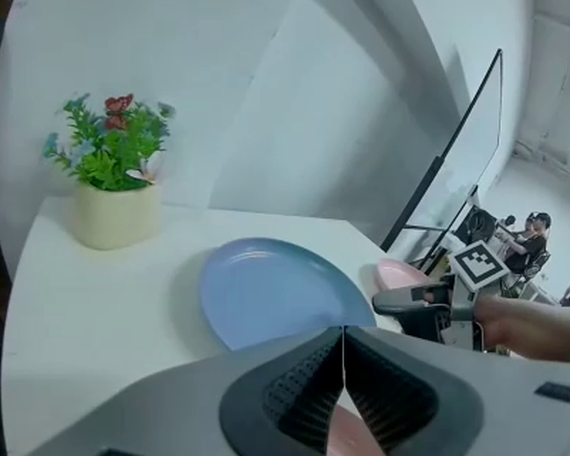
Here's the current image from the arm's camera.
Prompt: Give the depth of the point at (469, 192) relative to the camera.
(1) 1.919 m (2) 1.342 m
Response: (2)

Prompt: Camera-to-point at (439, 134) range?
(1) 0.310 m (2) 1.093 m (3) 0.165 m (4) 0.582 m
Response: (2)

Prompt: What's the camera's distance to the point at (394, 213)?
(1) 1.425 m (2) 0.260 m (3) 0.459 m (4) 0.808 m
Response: (1)

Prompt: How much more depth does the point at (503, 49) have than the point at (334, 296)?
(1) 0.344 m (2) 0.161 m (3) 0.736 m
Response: (1)

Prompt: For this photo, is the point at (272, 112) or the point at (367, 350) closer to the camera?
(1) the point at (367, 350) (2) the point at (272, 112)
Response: (1)

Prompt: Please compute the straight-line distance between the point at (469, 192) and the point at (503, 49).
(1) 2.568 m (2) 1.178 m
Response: (2)

